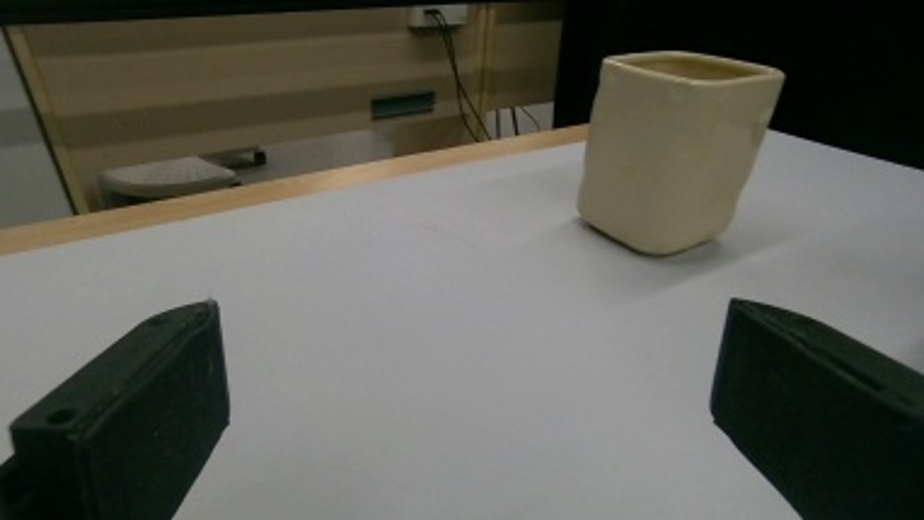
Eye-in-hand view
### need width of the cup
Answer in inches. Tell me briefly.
3.8 in or so.

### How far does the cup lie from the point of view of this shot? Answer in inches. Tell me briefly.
Roughly 10.9 in from the viewpoint.

